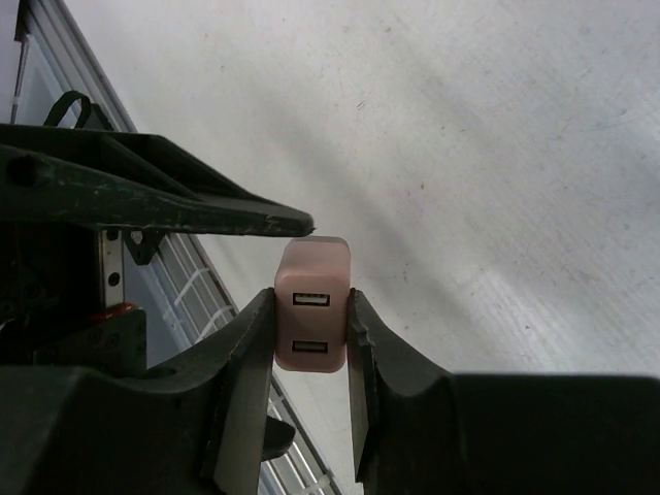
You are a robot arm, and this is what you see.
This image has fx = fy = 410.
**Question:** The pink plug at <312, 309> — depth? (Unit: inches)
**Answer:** Close to 5.4 in.

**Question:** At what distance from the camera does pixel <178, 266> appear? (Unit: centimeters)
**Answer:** 41.5 cm from the camera.

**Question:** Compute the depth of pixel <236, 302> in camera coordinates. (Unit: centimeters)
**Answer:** It's 36.1 cm away.

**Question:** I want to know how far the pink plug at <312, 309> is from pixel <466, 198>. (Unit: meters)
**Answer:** My estimate is 0.129 m.

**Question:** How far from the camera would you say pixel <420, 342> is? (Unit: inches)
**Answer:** The camera is 10.0 in from pixel <420, 342>.

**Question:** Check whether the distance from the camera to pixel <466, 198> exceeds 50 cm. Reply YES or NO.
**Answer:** NO.

